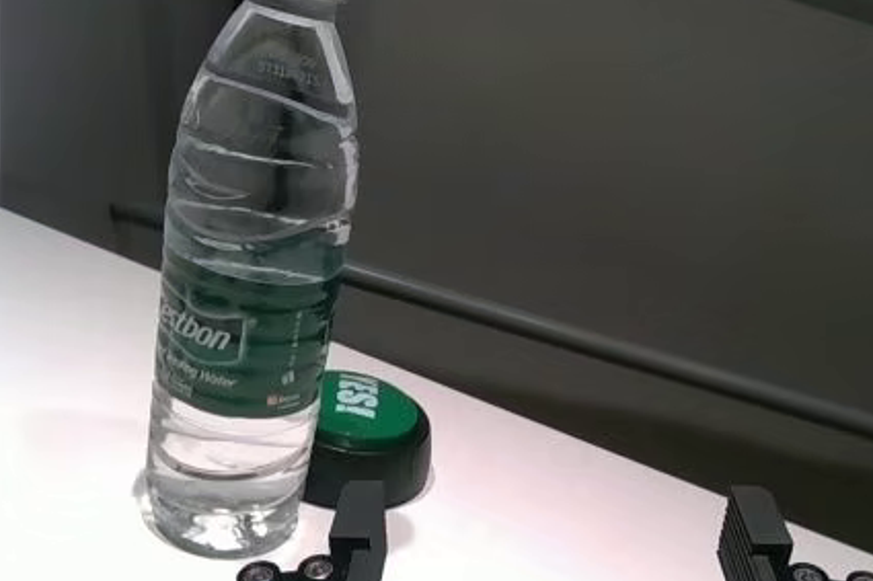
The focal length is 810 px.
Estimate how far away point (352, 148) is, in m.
0.27
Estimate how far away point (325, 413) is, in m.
0.37
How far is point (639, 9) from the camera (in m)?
0.82
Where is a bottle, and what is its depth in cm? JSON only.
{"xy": [261, 173], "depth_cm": 25.0}
